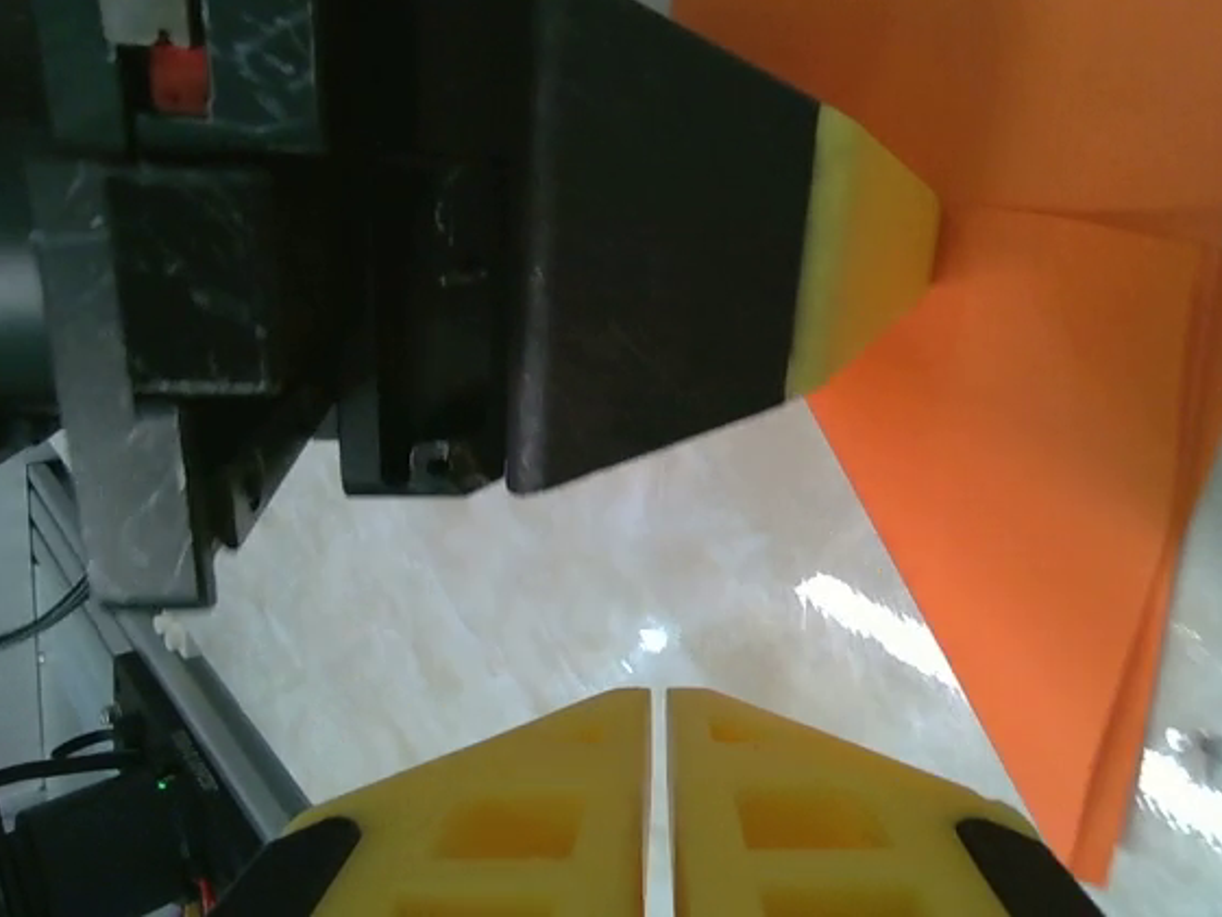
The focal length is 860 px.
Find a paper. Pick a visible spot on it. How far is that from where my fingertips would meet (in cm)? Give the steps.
Where the fingertips would meet: at (662, 727), depth ≈ 9.3 cm
Paper: at (1027, 436), depth ≈ 12.5 cm
Forward = object depth - fingertip depth = 12.5 - 9.3 = 3.2 cm
Right of the fingertips ≈ 5.4 cm
Down from the fingertips ≈ -3.0 cm
Distance = √(forward² + right² + down²) = √(3.2² + 5.4² + (-3.0)²) = 7.0 cm
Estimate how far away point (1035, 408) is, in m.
0.12
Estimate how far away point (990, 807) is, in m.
0.07
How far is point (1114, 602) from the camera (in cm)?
11.9
